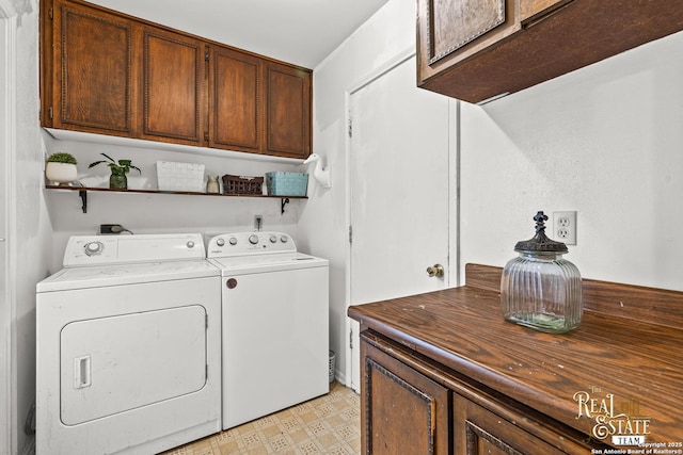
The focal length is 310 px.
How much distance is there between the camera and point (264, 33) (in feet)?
7.02

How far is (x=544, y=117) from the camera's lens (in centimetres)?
113

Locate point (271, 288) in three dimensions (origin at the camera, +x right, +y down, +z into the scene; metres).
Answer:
(-0.44, 0.38, 1.97)

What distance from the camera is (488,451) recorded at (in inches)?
24.0

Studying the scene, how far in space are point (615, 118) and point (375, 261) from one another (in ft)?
4.38

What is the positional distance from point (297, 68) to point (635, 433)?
2798 millimetres

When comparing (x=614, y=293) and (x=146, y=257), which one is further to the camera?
(x=146, y=257)

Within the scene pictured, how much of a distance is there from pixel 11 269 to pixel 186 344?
0.83m

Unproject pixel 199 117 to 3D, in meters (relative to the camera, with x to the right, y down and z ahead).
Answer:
(-0.98, -0.76, 2.17)

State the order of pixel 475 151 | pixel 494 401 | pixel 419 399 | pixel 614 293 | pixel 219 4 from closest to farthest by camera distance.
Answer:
pixel 494 401
pixel 419 399
pixel 614 293
pixel 475 151
pixel 219 4

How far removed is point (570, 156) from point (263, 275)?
162 cm

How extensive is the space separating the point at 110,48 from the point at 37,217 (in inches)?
42.2

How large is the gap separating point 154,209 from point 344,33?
6.00 feet

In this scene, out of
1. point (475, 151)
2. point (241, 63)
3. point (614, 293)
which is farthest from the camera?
point (241, 63)

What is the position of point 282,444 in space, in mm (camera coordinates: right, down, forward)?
(-323, 1187, 1710)

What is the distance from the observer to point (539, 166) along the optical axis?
1.15 metres

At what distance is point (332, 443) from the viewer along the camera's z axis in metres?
1.71

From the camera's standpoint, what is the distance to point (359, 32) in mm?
2080

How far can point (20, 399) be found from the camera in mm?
1500

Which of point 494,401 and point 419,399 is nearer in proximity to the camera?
point 494,401

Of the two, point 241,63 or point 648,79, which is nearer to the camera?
point 648,79

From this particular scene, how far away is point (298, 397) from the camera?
207 cm

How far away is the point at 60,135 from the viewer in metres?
1.88
